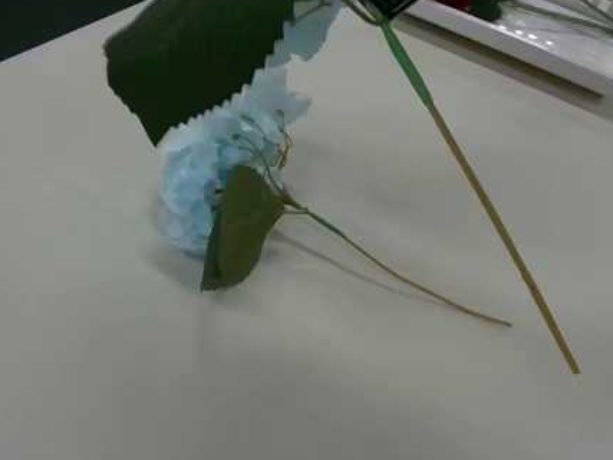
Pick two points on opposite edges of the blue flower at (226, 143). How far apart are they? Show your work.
Actual span ≈ 15.4 cm
Opposite edges: (161, 227), (283, 71)
Apparent span = √((283 - 161)² + (227 - 71)²) = 198 px
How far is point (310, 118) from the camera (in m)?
0.557
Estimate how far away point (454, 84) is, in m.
0.652
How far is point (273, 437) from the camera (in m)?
0.336
